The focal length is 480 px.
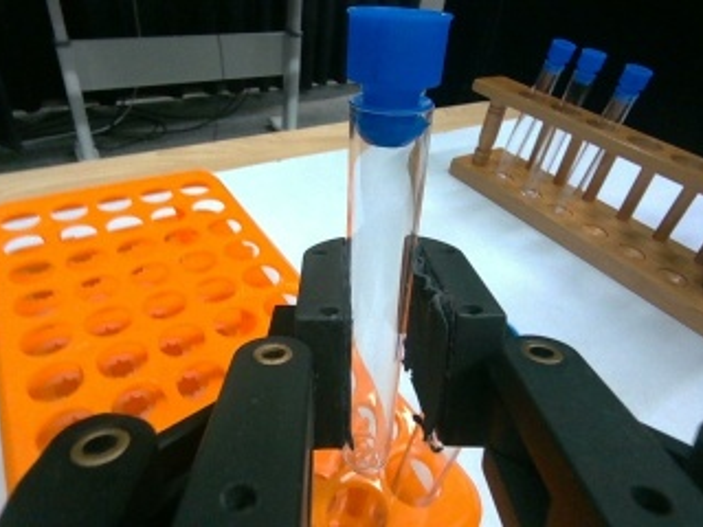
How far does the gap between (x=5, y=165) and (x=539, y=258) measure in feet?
5.77

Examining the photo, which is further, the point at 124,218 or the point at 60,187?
the point at 60,187

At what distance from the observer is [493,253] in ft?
1.14

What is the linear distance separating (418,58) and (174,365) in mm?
151

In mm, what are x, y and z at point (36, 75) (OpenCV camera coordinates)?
(-1210, -721, 1773)

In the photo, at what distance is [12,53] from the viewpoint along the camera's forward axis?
1.69m

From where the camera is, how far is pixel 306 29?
2.20 m

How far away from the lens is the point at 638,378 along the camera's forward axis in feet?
0.88

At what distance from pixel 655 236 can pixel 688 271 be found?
0.125 feet

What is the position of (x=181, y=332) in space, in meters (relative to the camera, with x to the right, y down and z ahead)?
(-0.069, 0.028, 0.190)

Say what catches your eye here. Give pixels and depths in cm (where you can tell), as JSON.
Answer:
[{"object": "clear test tube", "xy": [385, 251]}, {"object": "orange rack", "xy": [132, 319], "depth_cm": 19.1}]

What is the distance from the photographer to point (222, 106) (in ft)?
6.88

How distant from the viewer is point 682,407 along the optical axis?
0.26m

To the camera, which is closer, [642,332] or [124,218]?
[124,218]

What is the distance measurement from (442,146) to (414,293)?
427 mm

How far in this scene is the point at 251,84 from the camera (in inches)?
87.70

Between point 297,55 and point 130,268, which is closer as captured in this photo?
point 130,268

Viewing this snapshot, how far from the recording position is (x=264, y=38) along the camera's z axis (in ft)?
5.54
